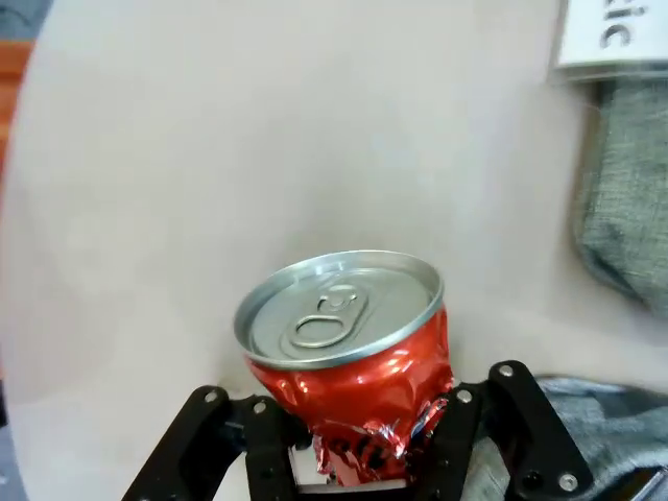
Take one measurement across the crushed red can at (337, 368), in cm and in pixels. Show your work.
Actual span ≈ 5.9 cm
Edge pixels: (257, 377), (447, 358)
Span in pixels = √((447 − 257)² + (377 − 358)²) = 191 px
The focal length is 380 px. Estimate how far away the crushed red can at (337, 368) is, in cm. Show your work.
Distance from the camera = focal length × actual span ÷ span in pixels = 380 × 5.9 ÷ 191 = 11.7 cm
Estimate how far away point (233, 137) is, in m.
0.169
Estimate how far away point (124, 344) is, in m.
0.191
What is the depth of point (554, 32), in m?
0.149
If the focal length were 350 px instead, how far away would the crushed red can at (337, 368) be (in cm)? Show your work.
Distance from the camera = focal length × actual span ÷ span in pixels = 350 × 5.9 ÷ 191 = 10.8 cm
